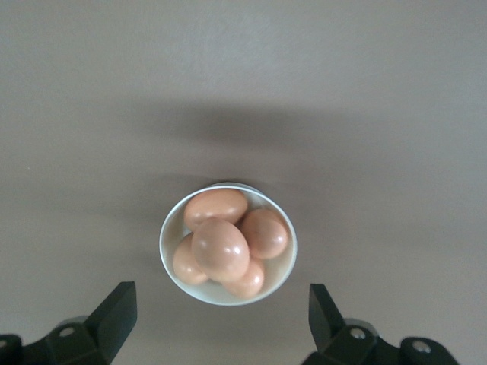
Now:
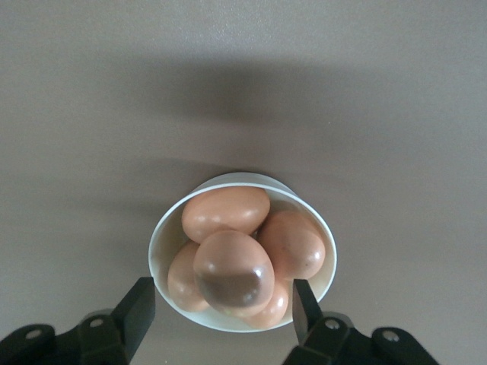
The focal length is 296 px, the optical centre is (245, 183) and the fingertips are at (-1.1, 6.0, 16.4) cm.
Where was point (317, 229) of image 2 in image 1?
[281, 220]
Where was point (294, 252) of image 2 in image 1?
[263, 234]
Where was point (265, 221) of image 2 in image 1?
[244, 215]
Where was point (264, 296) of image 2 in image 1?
[242, 268]
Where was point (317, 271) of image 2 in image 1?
[282, 250]
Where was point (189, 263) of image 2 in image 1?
[189, 247]
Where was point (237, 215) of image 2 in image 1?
[223, 210]
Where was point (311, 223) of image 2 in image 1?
[276, 215]
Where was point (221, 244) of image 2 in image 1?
[210, 228]
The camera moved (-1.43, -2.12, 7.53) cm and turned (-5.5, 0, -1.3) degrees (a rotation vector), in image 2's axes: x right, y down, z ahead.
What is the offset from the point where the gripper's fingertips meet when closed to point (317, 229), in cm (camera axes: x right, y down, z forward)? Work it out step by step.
Match in image 1: (281, 220)
Lens distortion: small
With the camera's turn undone = (281, 220) rotated by (5.5, 0, 1.3) degrees = (280, 192)
Shift in x = 280 - 317 = -37 px
Pixels from centre = 280 - 245 = 35 px
Depth = (focal length · move right - pixels from centre · move ahead) / shift = (296 · (-1.43) - 35 · 7.53) / (-37) = (-423.28 - 263.55) / (-37) = -686.83 / (-37) = 18.6 cm
Right of the camera = (x - centre x) · depth / focal length = (317 - 245) · 18.6 / 296 = 4.5 cm
Down from the camera = (y - centre y) · depth / focal length = (229 - 183) · 18.6 / 296 = 2.9 cm
From the fingertips = (right, down, depth) - fingertips = (4.5, 2.9, 18.6) - (-1.1, 6.0, 16.4) = (5.6, -3.1, 2.2) cm
Between the fingers? no
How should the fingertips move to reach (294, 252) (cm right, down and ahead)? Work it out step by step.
Match in image 1: (263, 234)
Lens distortion: small
With the camera's turn undone = (263, 234) rotated by (5.5, 0, 1.3) degrees = (262, 206)
Shift in y = 206 - 252 = -46 px
Pixels from centre = 206 - 183 = 23 px
Depth = (focal length · move down - pixels from centre · move ahead) / shift = (296 · (-2.12) - 23 · 7.53) / (-46) = (-627.52 - 173.19) / (-46) = -800.71 / (-46) = 17.4 cm
Right of the camera = (x - centre x) · depth / focal length = (294 - 245) · 17.4 / 296 = 2.9 cm
Down from the camera = (y - centre y) · depth / focal length = (252 - 183) · 17.4 / 296 = 4.1 cm
From the fingertips = (right, down, depth) - fingertips = (2.9, 4.1, 17.4) - (-1.1, 6.0, 16.4) = (4.0, -1.9, 1.0) cm
Between the fingers? maybe
